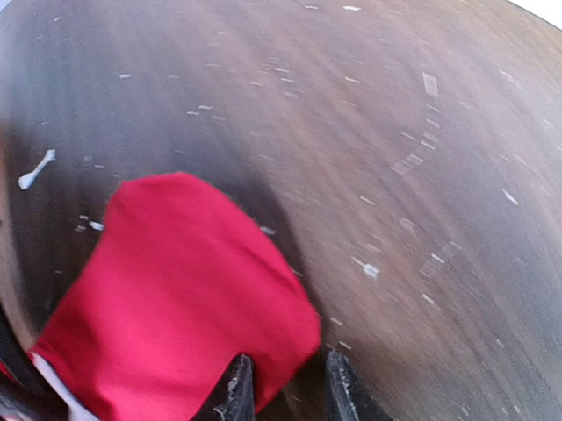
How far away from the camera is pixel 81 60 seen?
0.463 ft

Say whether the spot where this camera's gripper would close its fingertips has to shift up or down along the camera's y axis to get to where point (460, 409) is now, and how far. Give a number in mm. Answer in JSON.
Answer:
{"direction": "down", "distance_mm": 23}

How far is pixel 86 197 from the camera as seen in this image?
11.8 cm

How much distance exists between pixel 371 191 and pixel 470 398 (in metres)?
0.093

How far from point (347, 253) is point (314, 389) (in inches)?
2.00

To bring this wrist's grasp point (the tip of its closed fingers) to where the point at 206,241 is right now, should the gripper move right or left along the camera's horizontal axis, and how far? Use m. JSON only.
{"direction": "left", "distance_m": 0.029}

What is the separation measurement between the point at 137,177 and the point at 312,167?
0.073 m

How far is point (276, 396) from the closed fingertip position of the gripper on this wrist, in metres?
0.013

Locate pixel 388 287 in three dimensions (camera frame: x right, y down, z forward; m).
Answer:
(0.036, 0.028, 0.098)

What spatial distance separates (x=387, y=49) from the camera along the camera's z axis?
121mm

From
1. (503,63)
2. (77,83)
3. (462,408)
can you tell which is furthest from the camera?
(77,83)

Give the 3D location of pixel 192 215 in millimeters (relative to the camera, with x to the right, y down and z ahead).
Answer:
(-33, 3, 104)

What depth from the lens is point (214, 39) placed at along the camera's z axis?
13.1cm

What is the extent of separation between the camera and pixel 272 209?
0.356 feet

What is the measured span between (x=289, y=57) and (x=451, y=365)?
0.474 ft

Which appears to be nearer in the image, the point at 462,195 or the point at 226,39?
the point at 462,195

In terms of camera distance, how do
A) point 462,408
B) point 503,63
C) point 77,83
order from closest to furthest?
point 462,408, point 503,63, point 77,83

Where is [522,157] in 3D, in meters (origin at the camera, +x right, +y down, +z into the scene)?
(0.107, -0.023, 0.104)

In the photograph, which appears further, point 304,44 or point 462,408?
point 304,44

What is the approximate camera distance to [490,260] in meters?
0.096

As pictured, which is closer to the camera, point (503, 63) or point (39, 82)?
point (503, 63)

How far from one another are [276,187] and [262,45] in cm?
7.1

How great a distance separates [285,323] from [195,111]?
93 mm

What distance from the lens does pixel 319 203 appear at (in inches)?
4.22

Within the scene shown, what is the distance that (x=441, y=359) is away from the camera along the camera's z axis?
9.0cm

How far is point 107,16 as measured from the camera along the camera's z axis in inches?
5.86

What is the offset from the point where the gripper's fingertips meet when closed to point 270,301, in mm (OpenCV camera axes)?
(-7, -24, 4)
